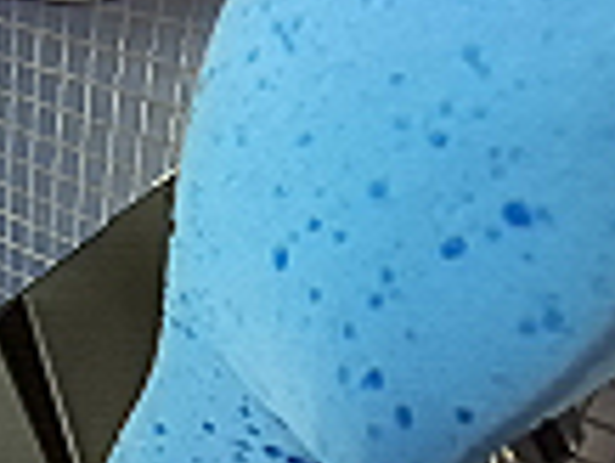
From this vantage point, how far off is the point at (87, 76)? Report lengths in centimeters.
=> Its depth is about 69.4 centimeters.
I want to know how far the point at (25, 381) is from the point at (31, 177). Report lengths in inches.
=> roughly 16.4 inches
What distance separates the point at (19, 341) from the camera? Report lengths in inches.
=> It's roughly 19.8 inches from the lens.
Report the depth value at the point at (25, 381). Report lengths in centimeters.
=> Depth: 48.9 centimeters.
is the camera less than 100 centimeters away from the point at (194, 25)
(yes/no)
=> yes
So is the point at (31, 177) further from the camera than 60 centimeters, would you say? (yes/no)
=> yes
